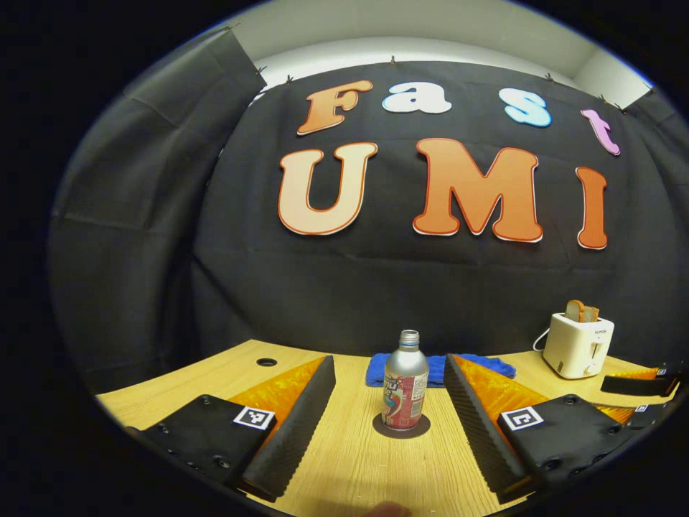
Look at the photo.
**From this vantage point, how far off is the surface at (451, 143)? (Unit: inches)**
21.2 in

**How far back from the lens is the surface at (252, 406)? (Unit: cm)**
7.8 cm

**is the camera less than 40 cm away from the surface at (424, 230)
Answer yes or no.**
No

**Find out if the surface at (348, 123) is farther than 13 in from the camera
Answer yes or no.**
Yes

